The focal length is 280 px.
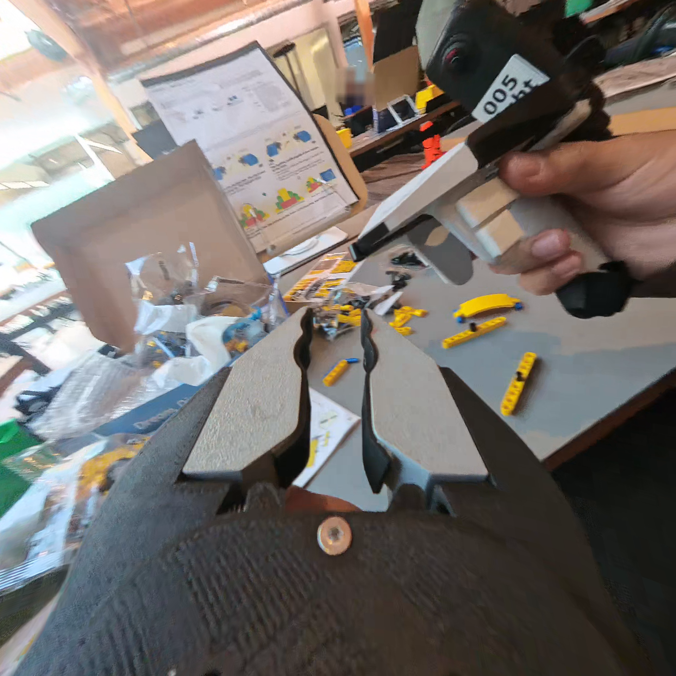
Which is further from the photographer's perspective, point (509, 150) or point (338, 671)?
point (509, 150)

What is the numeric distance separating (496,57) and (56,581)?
1.761 feet

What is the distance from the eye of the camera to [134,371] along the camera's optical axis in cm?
49.0

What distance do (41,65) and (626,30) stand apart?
7048mm

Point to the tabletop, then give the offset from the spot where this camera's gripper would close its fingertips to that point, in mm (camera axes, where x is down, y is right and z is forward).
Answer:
(548, 365), offset (41, 193, 107)

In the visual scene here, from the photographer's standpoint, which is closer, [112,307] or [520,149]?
[520,149]

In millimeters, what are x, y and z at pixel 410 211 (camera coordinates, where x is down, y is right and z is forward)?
(-59, 34, 133)

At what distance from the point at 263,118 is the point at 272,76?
11.8 cm

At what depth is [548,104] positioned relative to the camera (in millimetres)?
128

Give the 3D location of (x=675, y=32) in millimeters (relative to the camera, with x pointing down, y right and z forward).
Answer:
(-596, 660, 554)

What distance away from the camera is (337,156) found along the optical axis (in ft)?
2.118

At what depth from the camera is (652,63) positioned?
50.7 cm

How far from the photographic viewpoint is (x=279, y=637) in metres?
0.040

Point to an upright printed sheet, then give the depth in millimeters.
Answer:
(256, 146), 609 millimeters

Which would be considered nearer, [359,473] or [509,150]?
[509,150]

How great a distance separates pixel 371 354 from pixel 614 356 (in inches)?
10.51

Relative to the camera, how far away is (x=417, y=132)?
192.1 centimetres

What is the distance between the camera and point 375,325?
0.117 metres

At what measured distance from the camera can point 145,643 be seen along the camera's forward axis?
39 mm
